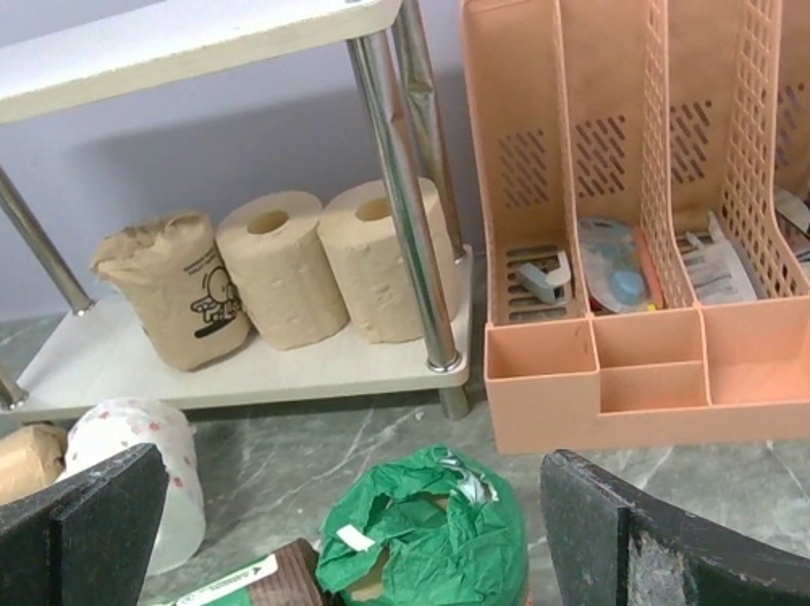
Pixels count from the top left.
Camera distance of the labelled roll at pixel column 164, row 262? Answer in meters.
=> 0.544 m or so.
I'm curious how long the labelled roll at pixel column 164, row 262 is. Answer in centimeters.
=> Looks like 14.5 cm.
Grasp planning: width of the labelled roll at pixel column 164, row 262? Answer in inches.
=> Just about 3.5 in.
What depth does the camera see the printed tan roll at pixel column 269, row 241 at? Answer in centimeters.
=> I'd say 55.5 cm.
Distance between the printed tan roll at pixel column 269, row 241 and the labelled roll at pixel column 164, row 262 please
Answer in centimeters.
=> Roughly 9.1 cm.
